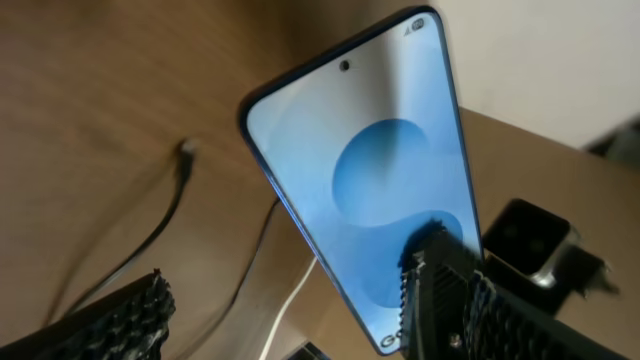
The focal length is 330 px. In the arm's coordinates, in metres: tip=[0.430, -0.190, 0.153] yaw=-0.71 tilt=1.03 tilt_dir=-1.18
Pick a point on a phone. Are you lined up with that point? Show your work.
Phone: at (352, 129)
Going straight down, the gripper lands at: (46, 106)
Error right in the image: about 0.048 m
Error up in the image: about 0.020 m (measured in the arm's xy plane; from this camera angle, the point appears below the landing spot)
Image right, in the arm's axes = (cos(yaw), sin(yaw)) = (cos(-0.71), sin(-0.71)) = (0.758, -0.652)
Image up, in the arm's axes = (-sin(yaw), cos(yaw)) = (0.652, 0.758)
Move = error right * image right + error up * image up = 0.048 * (0.758, -0.652) + 0.020 * (0.652, 0.758) = (0.049, -0.016) m
New position = tip + move = (0.430, -0.190) + (0.049, -0.016) = (0.479, -0.206) m
Distance to move = sqrt(0.049^2 + (-0.016)^2) = 0.052 m
Lined up (within 0.02 m)? 0.052 >= 0.02, so no
